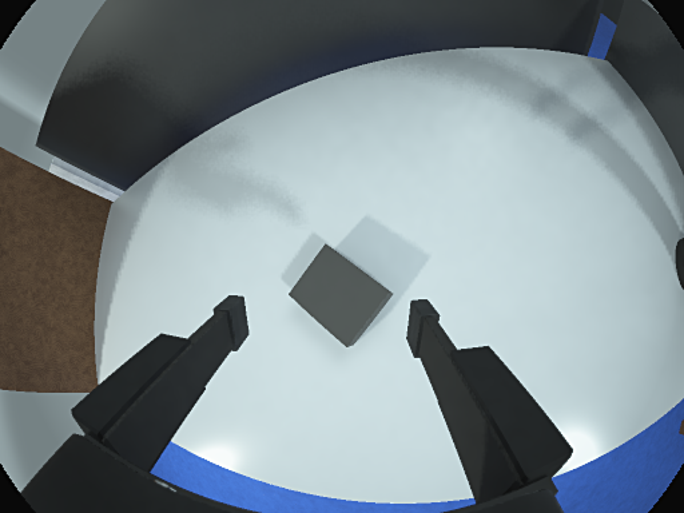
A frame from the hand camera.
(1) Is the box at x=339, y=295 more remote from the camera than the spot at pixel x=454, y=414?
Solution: yes
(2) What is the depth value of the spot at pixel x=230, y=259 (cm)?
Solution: 36.1 cm
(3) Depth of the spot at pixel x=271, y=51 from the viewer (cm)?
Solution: 39.4 cm
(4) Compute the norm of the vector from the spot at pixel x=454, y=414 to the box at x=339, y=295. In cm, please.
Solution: 20.4 cm
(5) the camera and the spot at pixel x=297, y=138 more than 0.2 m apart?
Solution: yes
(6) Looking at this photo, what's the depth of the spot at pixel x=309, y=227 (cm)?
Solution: 32.6 cm
